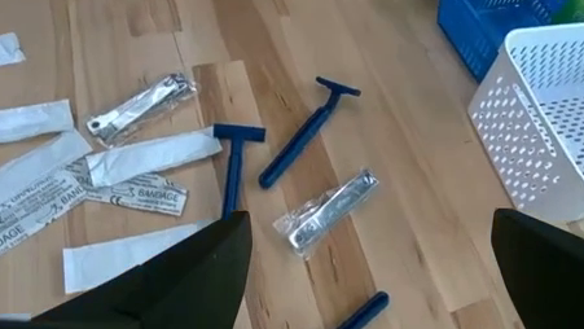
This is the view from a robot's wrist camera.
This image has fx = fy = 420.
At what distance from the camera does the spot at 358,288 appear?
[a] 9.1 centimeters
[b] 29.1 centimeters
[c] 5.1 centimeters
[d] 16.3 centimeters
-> b
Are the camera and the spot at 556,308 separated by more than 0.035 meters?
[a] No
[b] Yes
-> b
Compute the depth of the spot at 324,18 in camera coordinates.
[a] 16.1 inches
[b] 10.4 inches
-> a
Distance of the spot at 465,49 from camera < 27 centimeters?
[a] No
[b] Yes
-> a
